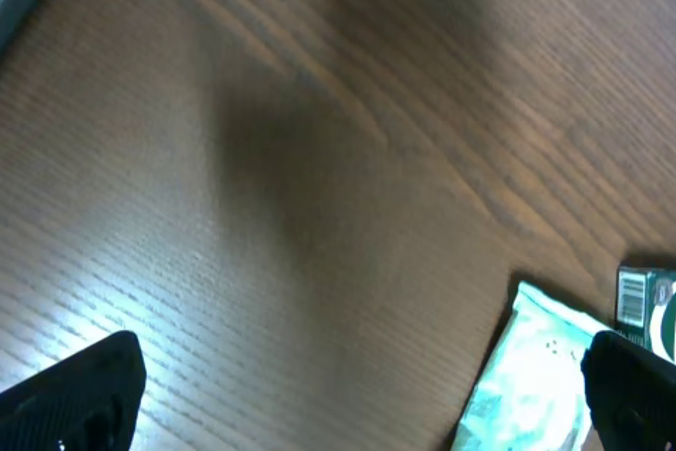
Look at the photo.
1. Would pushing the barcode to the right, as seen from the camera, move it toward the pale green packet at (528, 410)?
no
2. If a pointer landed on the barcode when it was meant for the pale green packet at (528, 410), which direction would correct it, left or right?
left
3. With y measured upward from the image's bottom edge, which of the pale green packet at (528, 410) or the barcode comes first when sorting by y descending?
the barcode
